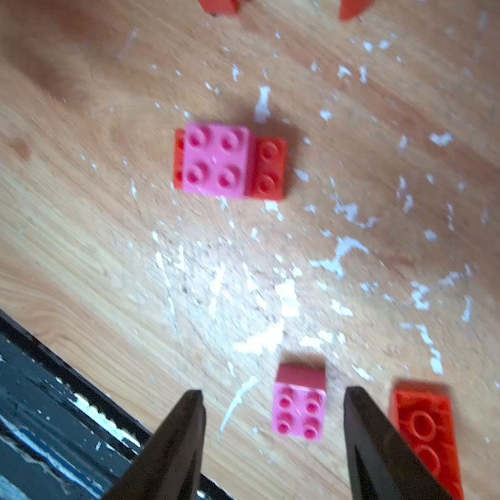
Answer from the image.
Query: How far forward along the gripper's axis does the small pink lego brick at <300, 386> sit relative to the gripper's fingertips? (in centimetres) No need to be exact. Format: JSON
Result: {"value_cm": 5}
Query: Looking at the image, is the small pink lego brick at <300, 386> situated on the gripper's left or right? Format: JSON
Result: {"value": "right"}
